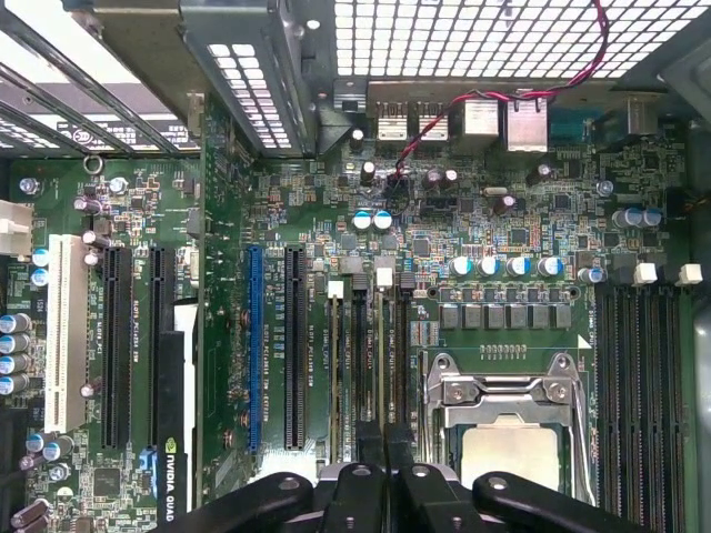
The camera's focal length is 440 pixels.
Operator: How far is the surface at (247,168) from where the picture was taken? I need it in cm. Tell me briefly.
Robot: 18.6 cm or so.
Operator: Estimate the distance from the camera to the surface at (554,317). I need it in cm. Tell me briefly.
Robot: Roughly 20.4 cm from the viewpoint.
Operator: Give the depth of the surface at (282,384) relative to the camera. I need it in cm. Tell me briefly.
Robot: Its depth is about 20.1 cm.
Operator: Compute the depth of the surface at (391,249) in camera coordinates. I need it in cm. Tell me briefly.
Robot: It's about 20.5 cm away.
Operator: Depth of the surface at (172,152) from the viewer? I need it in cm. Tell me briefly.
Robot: Its depth is about 20.1 cm.
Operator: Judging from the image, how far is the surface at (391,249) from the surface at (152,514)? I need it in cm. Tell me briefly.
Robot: 16.3 cm or so.
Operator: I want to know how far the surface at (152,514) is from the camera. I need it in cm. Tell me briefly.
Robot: Approximately 19.9 cm.
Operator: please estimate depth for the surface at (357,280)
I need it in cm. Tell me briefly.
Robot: About 19.1 cm.
